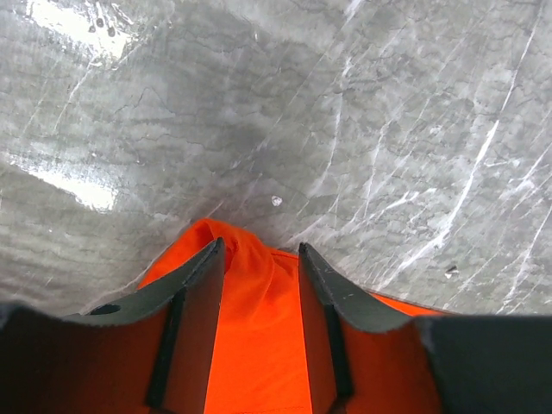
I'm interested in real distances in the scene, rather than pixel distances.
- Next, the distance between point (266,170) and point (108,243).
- My estimate is 99 mm.
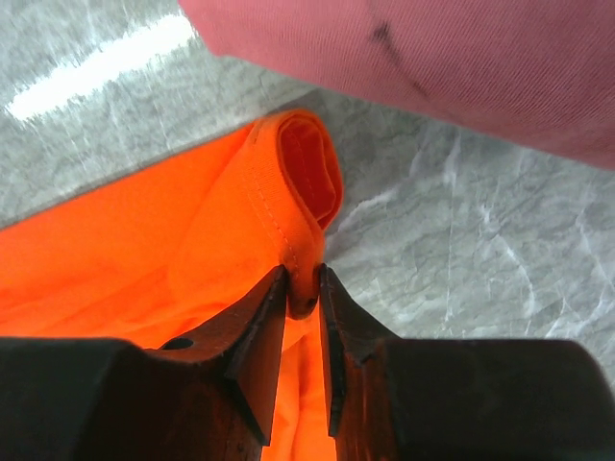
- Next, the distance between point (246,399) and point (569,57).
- My estimate is 96 mm.
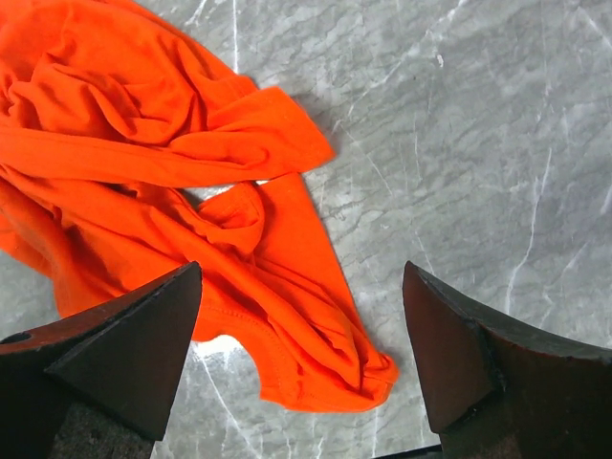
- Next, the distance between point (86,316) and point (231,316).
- My estimate is 191 mm.
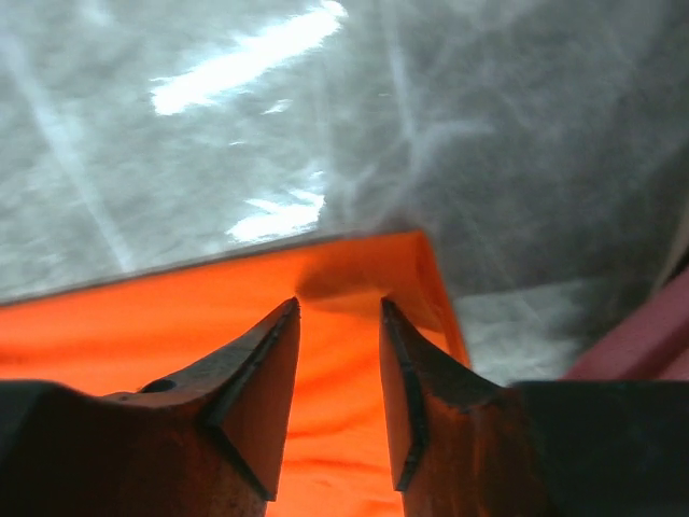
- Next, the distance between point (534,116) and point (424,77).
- My estimate is 29 mm.
